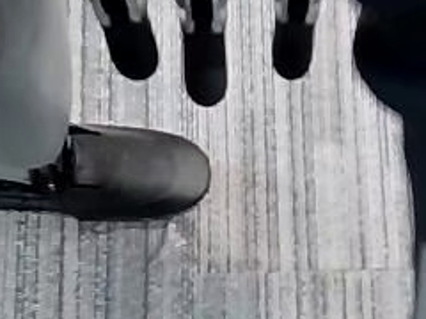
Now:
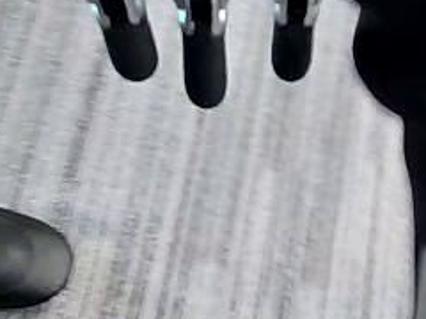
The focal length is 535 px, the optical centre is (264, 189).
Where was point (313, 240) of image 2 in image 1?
hidden
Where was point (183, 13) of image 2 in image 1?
on the gripper
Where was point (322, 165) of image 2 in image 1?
hidden
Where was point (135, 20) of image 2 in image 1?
on the gripper
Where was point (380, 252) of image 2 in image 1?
out of view
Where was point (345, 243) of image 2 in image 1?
out of view
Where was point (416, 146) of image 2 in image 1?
on the gripper
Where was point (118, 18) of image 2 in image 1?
on the gripper
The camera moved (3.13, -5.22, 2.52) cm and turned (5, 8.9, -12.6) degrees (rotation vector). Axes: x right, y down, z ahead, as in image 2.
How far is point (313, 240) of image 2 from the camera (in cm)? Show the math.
Match in image 1: hidden, so can't triangulate
Depth by eye ≈ 47.6 cm
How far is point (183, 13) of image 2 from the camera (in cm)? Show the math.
Match in image 1: it moves with the camera, so can't triangulate
Depth by eye ≈ 14.5 cm
